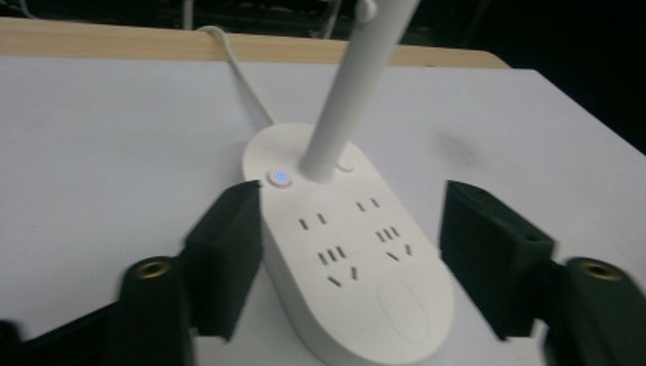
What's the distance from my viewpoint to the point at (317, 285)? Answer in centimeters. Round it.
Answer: 17 centimeters
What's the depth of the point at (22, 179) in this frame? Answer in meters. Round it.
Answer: 0.19 meters
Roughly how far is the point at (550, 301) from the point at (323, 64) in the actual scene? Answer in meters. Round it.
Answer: 0.36 meters
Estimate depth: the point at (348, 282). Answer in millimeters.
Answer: 181 millimeters
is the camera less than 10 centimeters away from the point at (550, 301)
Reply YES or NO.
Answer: YES
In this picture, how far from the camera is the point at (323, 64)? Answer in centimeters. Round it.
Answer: 39 centimeters
